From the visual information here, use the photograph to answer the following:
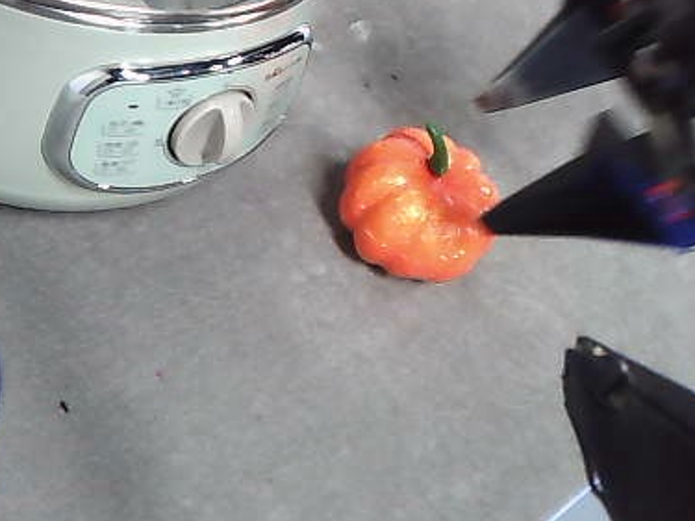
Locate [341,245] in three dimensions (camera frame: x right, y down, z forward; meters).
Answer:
(-0.003, -0.008, 0.450)

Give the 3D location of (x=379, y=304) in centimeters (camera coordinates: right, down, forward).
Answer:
(1.6, 2.3, 43.9)

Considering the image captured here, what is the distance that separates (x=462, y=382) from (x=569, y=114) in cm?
24.6

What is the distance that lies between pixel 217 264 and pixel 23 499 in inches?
5.53

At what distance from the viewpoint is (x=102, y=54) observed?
29.6cm

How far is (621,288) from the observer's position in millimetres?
518

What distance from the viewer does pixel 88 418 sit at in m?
0.35

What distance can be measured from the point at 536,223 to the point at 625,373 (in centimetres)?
27.0

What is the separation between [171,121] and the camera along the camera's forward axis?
1.087ft

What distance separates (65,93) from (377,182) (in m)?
0.17

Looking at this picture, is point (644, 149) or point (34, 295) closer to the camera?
point (644, 149)

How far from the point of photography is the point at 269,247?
1.416 feet

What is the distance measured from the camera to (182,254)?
409 mm

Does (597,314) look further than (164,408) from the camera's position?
Yes

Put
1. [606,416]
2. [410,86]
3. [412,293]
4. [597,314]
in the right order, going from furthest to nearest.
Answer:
1. [410,86]
2. [597,314]
3. [412,293]
4. [606,416]

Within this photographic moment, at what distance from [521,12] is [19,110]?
43.1 centimetres

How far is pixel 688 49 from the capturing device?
33.9 centimetres

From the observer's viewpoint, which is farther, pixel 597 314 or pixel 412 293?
pixel 597 314

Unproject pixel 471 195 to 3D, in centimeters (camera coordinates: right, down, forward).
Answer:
(6.5, -3.4, 44.4)

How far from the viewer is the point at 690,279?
1.795 ft

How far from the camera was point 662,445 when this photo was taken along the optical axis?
0.363 ft

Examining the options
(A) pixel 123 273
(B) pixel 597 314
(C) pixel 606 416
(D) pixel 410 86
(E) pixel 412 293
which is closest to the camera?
(C) pixel 606 416

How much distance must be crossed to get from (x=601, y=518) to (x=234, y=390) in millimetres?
189
